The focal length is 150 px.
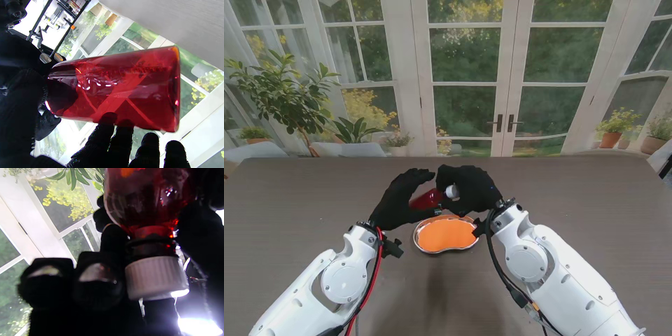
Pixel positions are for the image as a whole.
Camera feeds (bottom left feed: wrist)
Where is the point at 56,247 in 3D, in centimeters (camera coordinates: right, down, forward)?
(-18.5, -1.4, 50.8)

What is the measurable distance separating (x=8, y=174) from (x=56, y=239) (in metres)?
0.219

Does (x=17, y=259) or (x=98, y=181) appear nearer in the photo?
(x=17, y=259)

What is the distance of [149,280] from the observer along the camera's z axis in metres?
0.073

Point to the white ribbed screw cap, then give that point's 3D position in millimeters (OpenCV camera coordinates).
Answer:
[155, 276], at (21, 12, 73)

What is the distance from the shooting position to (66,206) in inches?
20.99

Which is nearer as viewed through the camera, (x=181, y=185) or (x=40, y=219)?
(x=181, y=185)

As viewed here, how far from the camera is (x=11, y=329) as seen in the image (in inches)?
16.15

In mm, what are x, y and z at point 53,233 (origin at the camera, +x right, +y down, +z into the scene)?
(-193, -63, 496)

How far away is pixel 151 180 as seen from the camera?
7.8 cm

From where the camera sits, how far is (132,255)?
8.2 cm

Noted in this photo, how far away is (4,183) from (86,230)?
29.3 cm

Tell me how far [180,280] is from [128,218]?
0.044 m

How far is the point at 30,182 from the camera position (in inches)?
17.31

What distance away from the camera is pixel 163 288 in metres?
0.071

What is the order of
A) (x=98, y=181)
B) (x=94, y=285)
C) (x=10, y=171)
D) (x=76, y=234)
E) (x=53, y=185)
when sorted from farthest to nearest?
1. (x=98, y=181)
2. (x=76, y=234)
3. (x=53, y=185)
4. (x=10, y=171)
5. (x=94, y=285)

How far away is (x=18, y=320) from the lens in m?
0.422

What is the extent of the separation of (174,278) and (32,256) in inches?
18.15
